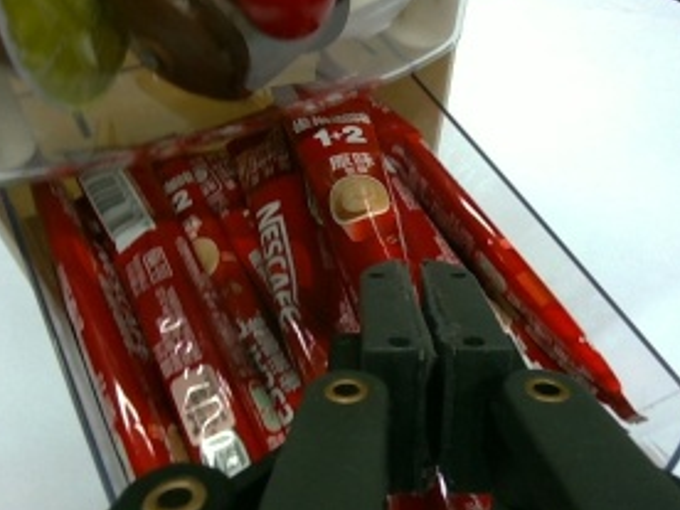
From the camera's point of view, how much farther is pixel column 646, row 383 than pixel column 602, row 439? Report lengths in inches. 5.1
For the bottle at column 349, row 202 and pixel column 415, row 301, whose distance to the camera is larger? no bottle in this image
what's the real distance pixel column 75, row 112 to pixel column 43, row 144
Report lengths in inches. 0.4
